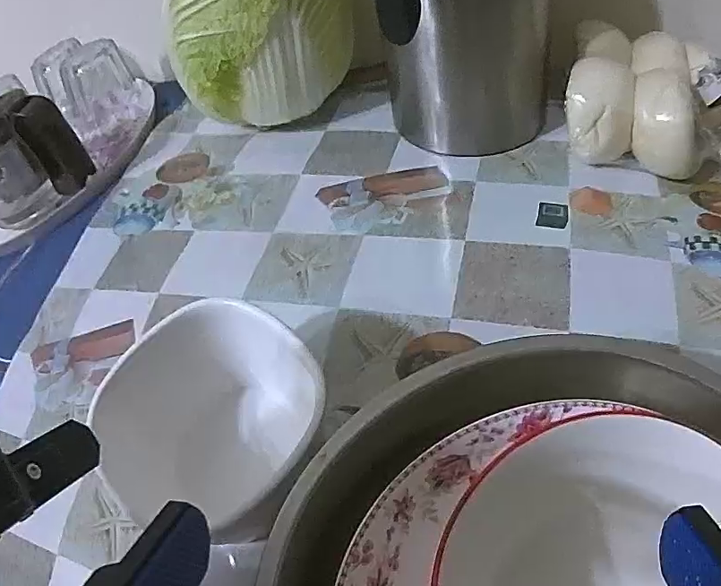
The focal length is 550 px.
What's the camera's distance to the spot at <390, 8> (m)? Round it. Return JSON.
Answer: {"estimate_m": 0.28}
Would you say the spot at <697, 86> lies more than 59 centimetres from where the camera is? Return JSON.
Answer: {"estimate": false}
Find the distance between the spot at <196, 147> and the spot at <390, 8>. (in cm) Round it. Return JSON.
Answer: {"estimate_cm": 25}
